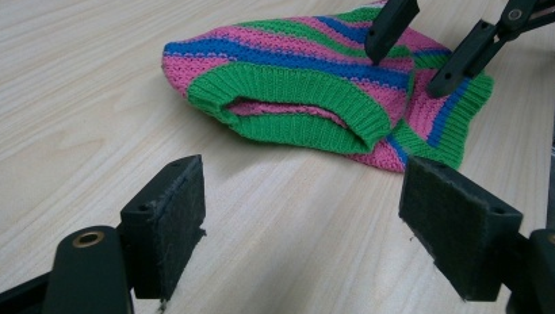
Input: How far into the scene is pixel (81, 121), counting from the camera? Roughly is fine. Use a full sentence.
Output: Pixel (81, 121) is at a depth of 174 mm.
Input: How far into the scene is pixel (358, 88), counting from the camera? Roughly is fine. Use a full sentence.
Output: Pixel (358, 88) is at a depth of 178 mm.
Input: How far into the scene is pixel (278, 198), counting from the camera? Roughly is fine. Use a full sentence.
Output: Pixel (278, 198) is at a depth of 161 mm.
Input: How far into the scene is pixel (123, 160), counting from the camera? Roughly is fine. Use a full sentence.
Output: Pixel (123, 160) is at a depth of 163 mm.
